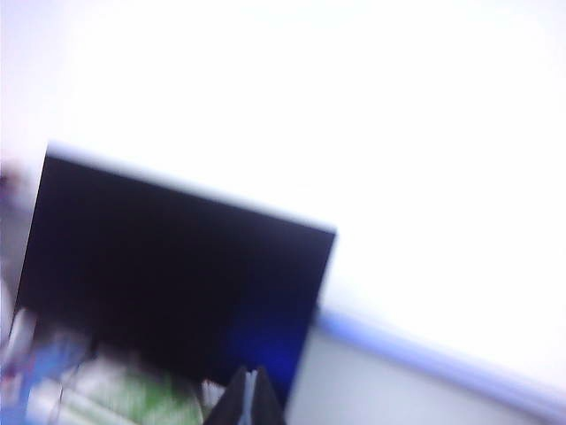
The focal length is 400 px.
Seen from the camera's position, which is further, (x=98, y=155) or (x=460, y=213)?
(x=98, y=155)

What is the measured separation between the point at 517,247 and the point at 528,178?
0.346ft

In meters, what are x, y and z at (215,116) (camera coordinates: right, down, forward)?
(-0.140, -0.183, 0.776)

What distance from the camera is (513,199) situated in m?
0.616

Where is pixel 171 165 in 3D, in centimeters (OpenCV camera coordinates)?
(-23.6, -9.3, 81.3)

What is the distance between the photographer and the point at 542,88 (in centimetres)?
59.9

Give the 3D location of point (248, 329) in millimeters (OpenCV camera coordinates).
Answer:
(-61, 180, 613)

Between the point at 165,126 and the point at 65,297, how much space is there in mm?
369

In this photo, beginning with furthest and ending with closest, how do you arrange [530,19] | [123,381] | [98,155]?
[98,155] > [123,381] > [530,19]

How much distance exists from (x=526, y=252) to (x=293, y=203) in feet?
1.246

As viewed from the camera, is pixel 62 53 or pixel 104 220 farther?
pixel 62 53

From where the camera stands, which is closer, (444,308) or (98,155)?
(444,308)

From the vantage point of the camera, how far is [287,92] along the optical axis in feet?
2.384

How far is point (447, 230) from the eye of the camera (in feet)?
2.124

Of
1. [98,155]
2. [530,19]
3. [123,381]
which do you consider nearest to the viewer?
[530,19]

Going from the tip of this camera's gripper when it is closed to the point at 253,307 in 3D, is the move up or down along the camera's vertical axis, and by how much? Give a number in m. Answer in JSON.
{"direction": "down", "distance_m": 0.109}

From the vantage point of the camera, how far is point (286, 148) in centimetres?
73.1

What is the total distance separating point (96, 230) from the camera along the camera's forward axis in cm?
69.1

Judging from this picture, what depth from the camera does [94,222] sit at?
69.2 centimetres

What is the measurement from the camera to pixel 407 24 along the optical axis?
0.656 meters

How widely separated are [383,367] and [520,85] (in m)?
0.485

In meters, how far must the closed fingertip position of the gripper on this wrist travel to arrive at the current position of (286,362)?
0.533

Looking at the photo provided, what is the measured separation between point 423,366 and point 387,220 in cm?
23.6

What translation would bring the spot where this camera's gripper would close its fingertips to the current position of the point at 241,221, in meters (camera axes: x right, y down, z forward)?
(-0.061, -0.021, 0.515)

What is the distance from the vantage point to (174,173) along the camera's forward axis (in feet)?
2.658

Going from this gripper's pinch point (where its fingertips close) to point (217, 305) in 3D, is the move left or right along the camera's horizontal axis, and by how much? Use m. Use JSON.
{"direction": "left", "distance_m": 0.102}

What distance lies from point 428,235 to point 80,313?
0.610 m
